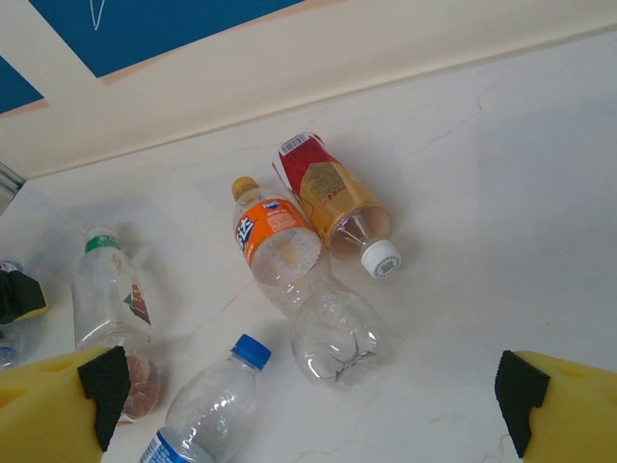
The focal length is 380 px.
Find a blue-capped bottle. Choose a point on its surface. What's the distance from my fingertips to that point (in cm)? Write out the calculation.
Where the fingertips would meet: at (312, 367), depth ≈ 9.4 cm
Blue-capped bottle: at (210, 415), depth ≈ 29.4 cm
Ahead = object depth − fingertip depth = 29.4 − 9.4 = 20.0 cm
Right of the fingertips ≈ -7.6 cm
Down from the fingertips ≈ 11.0 cm
Distance = √(ahead² + right² + down²) = √(20.0² + (-7.6)² + 11.0²) = 24.1 cm
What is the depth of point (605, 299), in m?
0.267
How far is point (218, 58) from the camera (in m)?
0.541
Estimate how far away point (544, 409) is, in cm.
7.7
